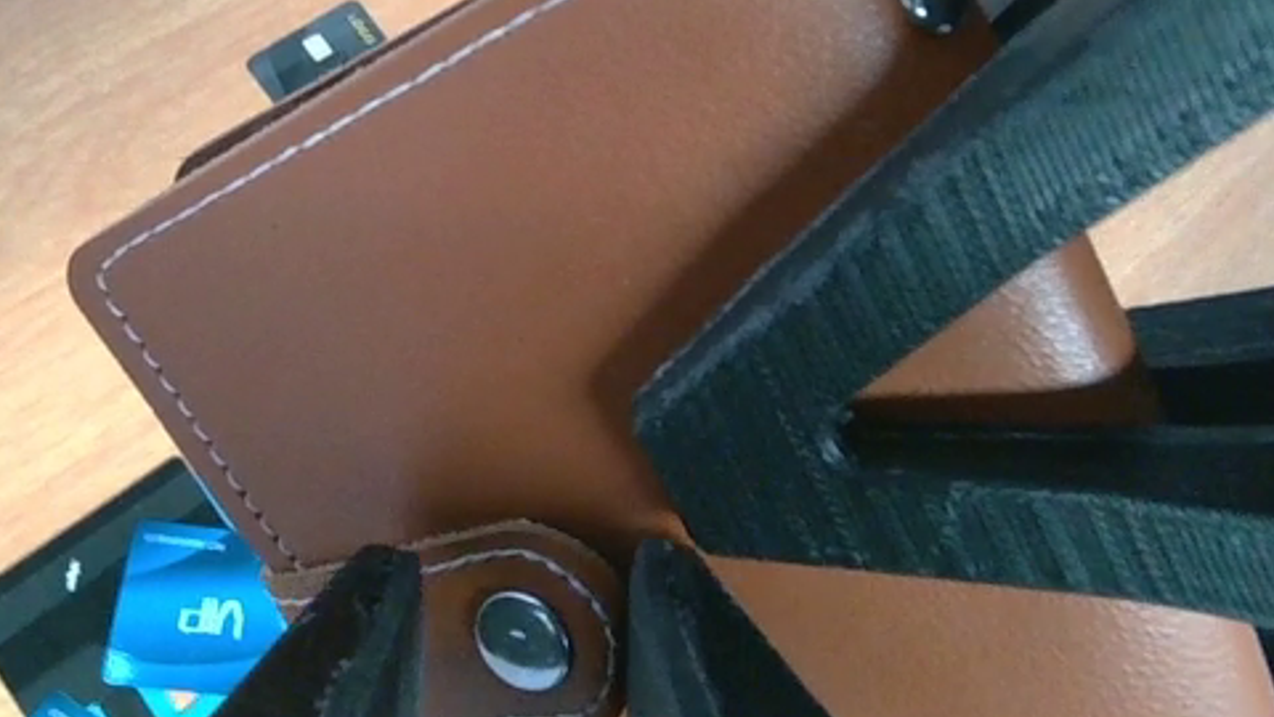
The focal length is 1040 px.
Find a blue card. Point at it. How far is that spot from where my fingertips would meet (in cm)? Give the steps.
Where the fingertips would meet: pixel (524, 602), depth ≈ 9.5 cm
Blue card: pixel (197, 620), depth ≈ 35.7 cm
Ahead = object depth - fingertip depth = 35.7 - 9.5 = 26.2 cm
Right of the fingertips ≈ -11.1 cm
Down from the fingertips ≈ 9.9 cm
Distance = √(ahead² + right² + down²) = √(26.2² + (-11.1)² + 9.9²) = 30.1 cm
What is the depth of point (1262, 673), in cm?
8.3
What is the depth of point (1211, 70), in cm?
5.4
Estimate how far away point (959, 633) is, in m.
0.09
